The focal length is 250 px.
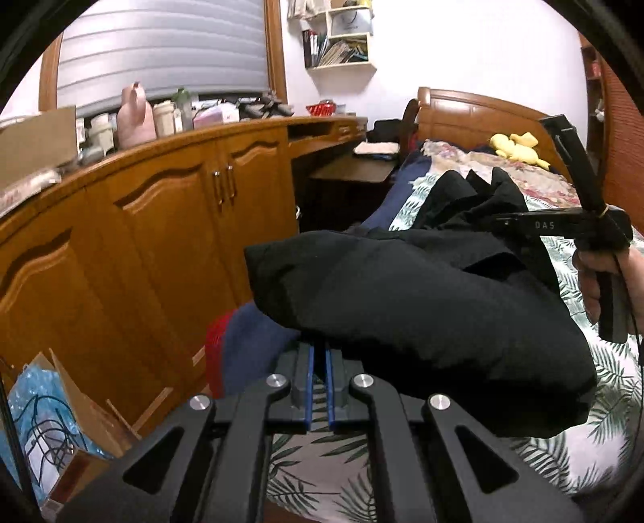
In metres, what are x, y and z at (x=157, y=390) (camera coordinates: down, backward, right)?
(0.352, -0.536, -0.469)

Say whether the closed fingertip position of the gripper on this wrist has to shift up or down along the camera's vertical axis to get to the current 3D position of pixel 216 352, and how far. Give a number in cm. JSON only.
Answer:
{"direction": "down", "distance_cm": 5.5}

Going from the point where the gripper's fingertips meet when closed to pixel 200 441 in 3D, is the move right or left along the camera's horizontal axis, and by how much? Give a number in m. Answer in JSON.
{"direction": "left", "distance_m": 0.033}

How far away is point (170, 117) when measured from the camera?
642 millimetres

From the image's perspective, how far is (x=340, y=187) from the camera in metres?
1.28

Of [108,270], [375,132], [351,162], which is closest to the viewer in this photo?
[108,270]

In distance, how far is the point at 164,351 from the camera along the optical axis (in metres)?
0.56

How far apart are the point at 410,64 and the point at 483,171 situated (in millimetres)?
1204

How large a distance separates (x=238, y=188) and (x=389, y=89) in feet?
5.60

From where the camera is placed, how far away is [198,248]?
0.63 meters

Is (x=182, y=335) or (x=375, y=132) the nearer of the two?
(x=182, y=335)

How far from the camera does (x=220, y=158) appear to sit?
2.055 ft

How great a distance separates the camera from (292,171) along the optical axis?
115.3 cm

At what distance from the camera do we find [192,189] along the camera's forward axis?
56.9 centimetres

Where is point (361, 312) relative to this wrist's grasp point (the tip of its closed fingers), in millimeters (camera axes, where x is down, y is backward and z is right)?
(-15, 23, 18)

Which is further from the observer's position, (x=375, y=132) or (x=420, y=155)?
(x=375, y=132)

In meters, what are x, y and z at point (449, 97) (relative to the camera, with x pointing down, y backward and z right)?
(-1.327, -1.386, 1.005)

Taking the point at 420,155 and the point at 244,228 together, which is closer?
the point at 244,228

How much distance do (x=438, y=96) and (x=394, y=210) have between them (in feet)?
5.49

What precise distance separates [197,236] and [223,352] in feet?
1.59

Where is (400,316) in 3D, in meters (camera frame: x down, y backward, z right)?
(0.022, -0.105, 0.036)

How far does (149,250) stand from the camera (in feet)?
1.60

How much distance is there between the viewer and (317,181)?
128.4cm

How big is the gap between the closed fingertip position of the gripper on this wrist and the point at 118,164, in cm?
54.6

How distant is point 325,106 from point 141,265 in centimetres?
159.1

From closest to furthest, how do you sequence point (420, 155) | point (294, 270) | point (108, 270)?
point (294, 270)
point (108, 270)
point (420, 155)

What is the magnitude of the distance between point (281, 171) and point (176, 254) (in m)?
0.53
